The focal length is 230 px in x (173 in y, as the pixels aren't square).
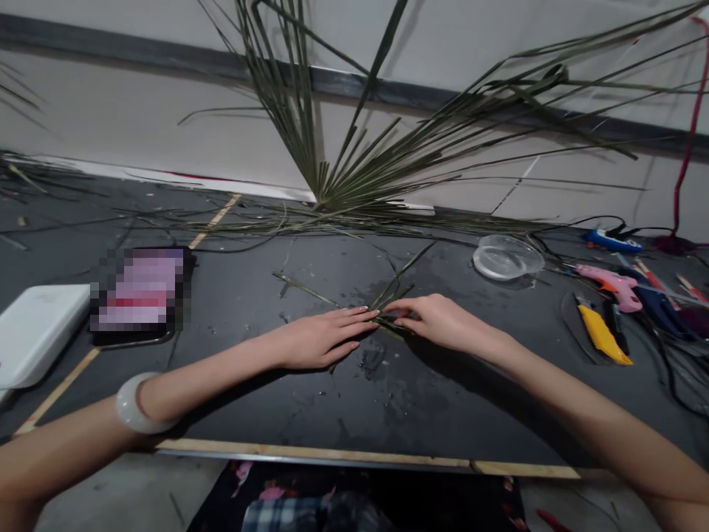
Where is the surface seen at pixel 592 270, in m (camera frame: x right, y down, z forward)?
(0.477, 0.012, 0.462)

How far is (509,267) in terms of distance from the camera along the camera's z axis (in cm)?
44.1

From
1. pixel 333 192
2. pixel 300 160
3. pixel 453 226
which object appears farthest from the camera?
pixel 453 226

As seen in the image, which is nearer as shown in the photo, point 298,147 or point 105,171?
point 298,147

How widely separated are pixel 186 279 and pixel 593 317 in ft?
2.187

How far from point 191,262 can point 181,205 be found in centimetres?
21.2

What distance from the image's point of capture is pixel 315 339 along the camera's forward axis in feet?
0.896

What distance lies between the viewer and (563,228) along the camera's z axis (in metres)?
0.595

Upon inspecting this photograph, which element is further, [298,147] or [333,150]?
[333,150]

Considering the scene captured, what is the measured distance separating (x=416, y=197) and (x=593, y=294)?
17.71 inches

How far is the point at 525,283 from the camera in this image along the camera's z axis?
441 mm

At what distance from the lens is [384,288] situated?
38.4 cm

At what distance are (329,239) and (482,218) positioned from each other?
378mm

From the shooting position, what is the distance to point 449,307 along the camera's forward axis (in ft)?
0.819

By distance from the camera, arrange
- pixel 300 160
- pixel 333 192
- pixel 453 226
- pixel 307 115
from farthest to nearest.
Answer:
1. pixel 453 226
2. pixel 333 192
3. pixel 300 160
4. pixel 307 115

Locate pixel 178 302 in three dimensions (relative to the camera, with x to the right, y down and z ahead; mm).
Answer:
(-255, 70, 341)

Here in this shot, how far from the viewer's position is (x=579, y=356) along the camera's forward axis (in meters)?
0.345

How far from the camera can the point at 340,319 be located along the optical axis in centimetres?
30.8

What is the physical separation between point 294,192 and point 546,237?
2.035 ft

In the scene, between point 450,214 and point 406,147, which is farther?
point 450,214

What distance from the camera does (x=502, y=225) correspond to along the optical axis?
1.840ft

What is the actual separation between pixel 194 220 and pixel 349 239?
1.002 feet

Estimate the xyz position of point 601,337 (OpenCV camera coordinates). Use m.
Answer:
(0.388, 0.148, 0.360)
